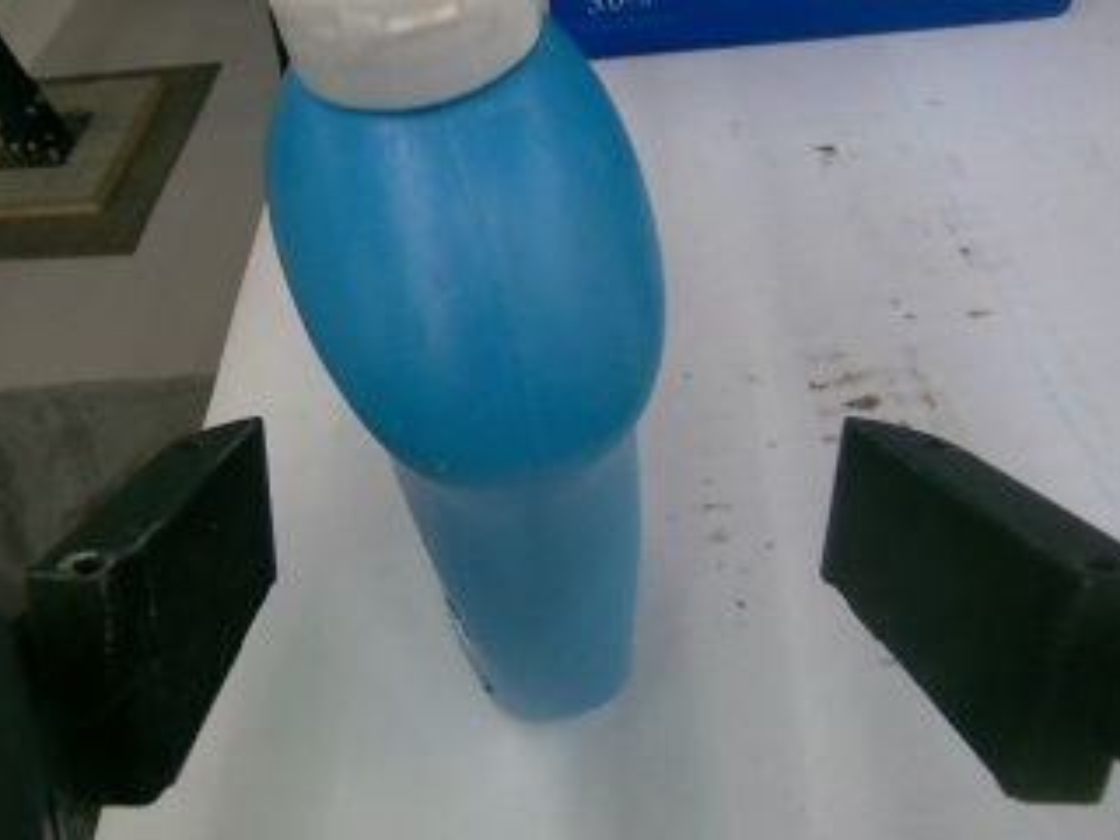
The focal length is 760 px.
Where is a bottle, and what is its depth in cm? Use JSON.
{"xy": [463, 236], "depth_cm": 8.8}
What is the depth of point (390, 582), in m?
0.243
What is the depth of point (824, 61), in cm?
36.4
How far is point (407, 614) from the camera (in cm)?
23.6
